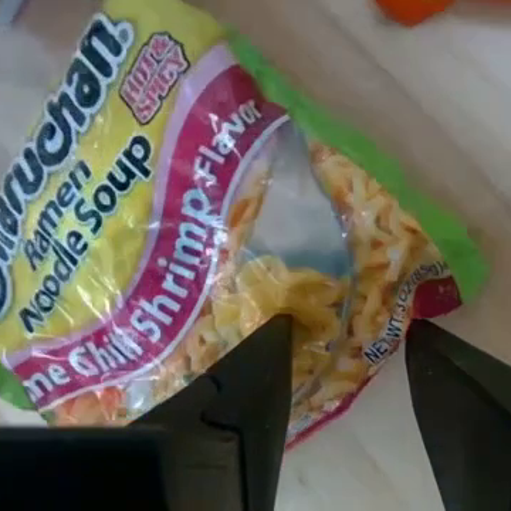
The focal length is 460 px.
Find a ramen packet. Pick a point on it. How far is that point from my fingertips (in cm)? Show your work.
Where the fingertips would meet: pixel (352, 336), depth ≈ 10.9 cm
Ramen packet: pixel (155, 239), depth ≈ 10.2 cm
Ahead = object depth - fingertip depth = 10.2 - 10.9 = -0.7 cm
Right of the fingertips ≈ -4.4 cm
Down from the fingertips ≈ -2.3 cm
Distance = √(ahead² + right² + down²) = √((-0.7)² + (-4.4)² + (-2.3)²) = 5.0 cm
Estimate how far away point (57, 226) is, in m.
0.110
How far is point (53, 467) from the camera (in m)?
0.035
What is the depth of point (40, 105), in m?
0.175
